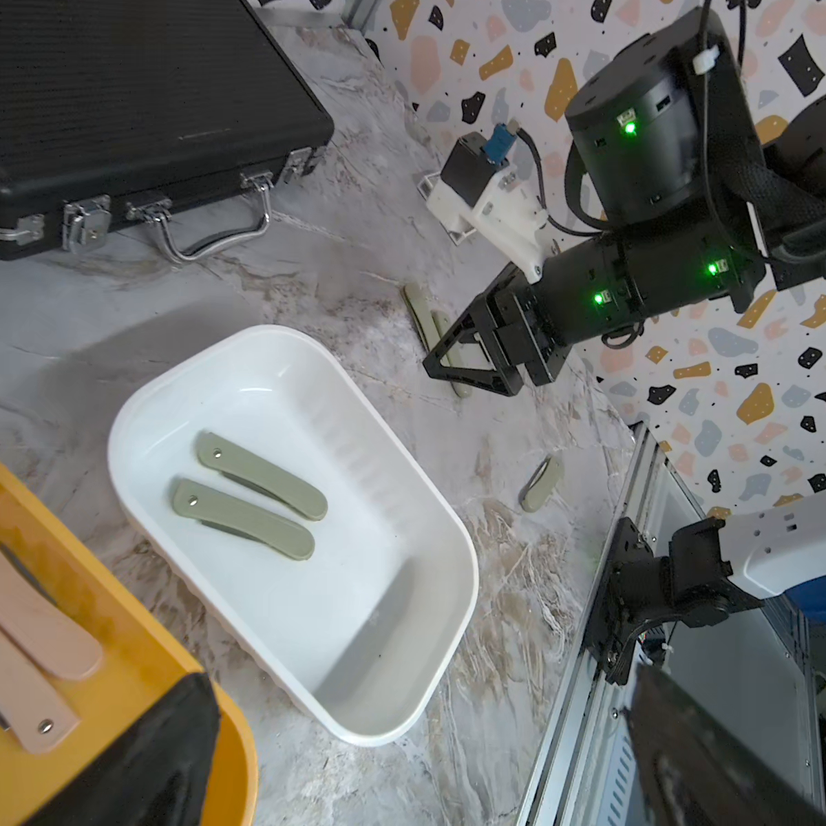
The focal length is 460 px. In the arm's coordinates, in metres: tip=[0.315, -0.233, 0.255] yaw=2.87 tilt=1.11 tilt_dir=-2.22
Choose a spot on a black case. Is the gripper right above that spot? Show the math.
Black case: pixel (43, 104)
Where the gripper would land: (173, 702)
Error right in the picture ≈ -0.153 m
Error up in the picture ≈ 0.285 m
Picture right, in the arm's axes = (cos(yaw), sin(yaw)) = (cos(2.87), sin(2.87)) = (-0.963, 0.268)
Picture up, in the arm's axes = (-sin(yaw), cos(yaw)) = (-0.268, -0.963)
Move = error right * picture right + error up * picture up = -0.153 * (-0.963, 0.268) + 0.285 * (-0.268, -0.963) = (0.071, -0.315) m
Goal = tip + move = (0.315, -0.233) + (0.071, -0.315) = (0.386, -0.548) m
Length of the move = sqrt(0.071^2 + (-0.315)^2) = 0.323 m
Lined up (within 0.02 m)? 0.323 >= 0.02, so no
